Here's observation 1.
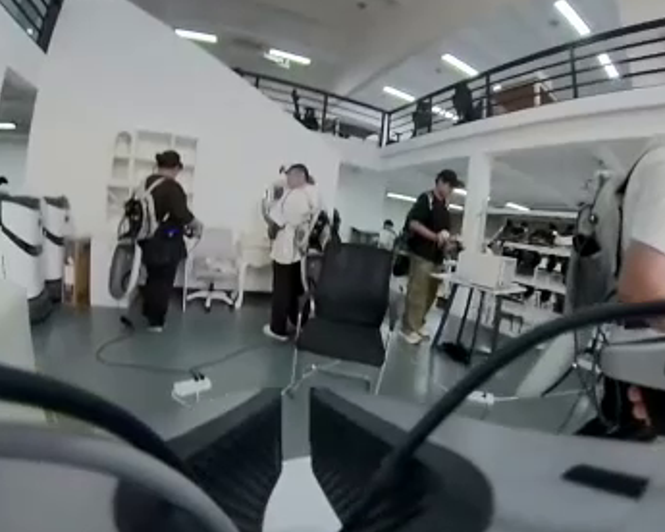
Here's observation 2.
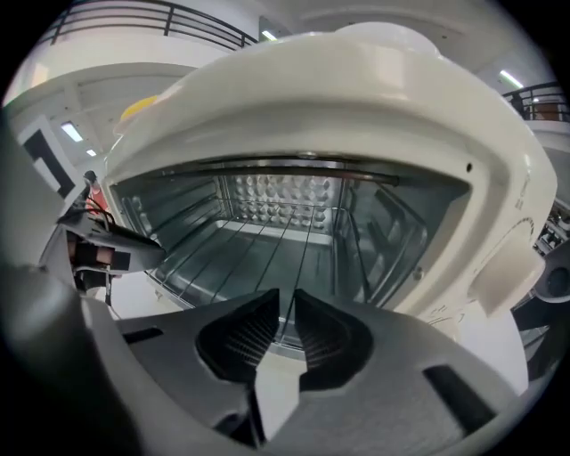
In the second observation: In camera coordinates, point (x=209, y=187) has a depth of 1.0 feet.
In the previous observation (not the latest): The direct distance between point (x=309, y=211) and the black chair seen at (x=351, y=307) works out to 3.2 feet.
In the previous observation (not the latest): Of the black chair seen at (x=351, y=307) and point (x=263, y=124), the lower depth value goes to the black chair seen at (x=351, y=307).
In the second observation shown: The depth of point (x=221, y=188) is 1.1 feet.
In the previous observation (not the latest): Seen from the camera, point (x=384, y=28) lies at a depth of 14.9 feet.
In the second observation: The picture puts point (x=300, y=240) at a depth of 0.9 feet.
